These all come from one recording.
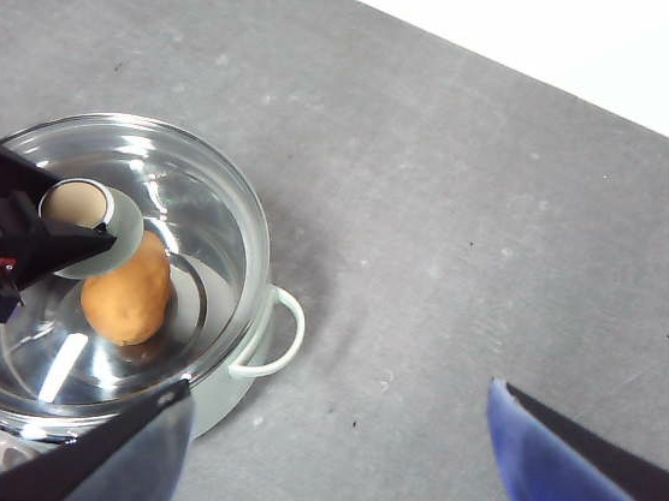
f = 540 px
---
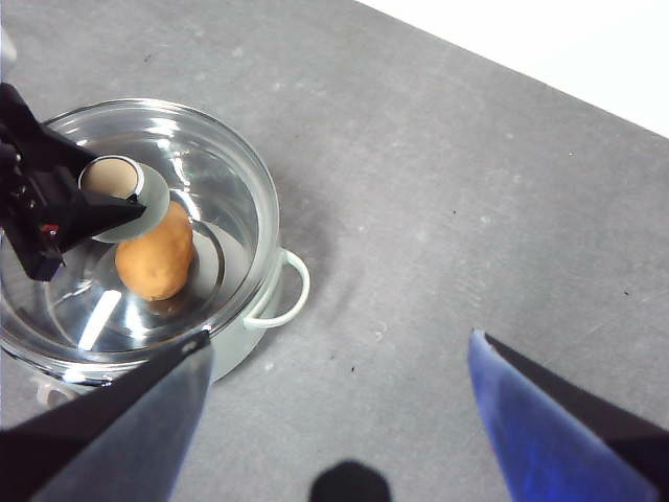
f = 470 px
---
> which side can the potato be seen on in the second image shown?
left
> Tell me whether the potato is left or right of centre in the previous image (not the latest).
left
